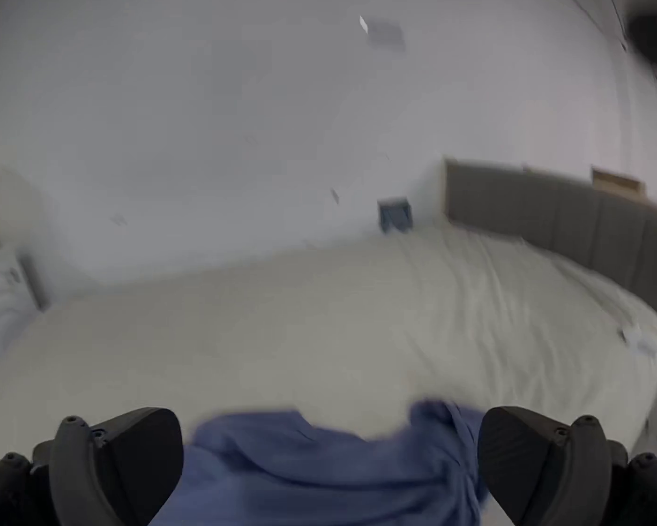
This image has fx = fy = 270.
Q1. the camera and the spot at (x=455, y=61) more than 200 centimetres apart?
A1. no

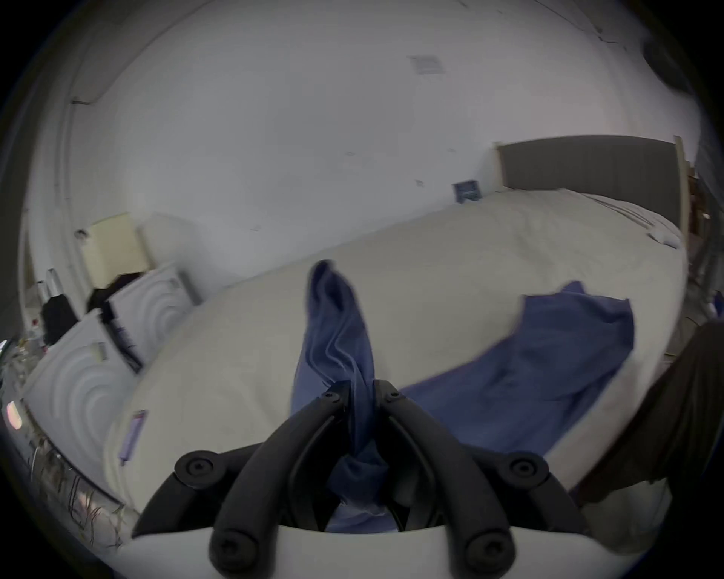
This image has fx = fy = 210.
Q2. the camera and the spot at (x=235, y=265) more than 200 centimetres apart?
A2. no

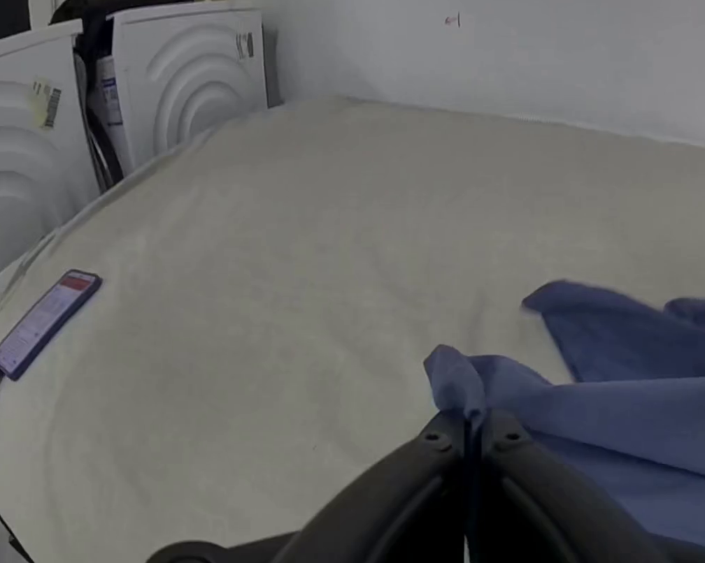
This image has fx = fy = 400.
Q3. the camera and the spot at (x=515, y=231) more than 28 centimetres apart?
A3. yes

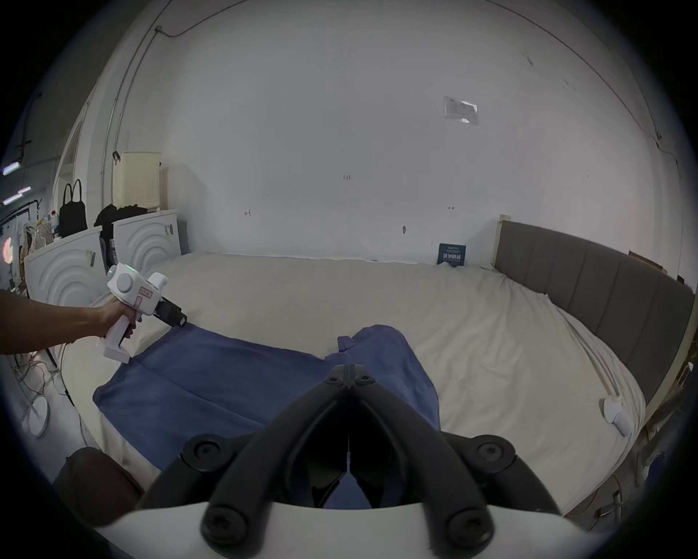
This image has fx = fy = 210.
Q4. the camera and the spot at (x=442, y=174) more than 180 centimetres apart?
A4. no

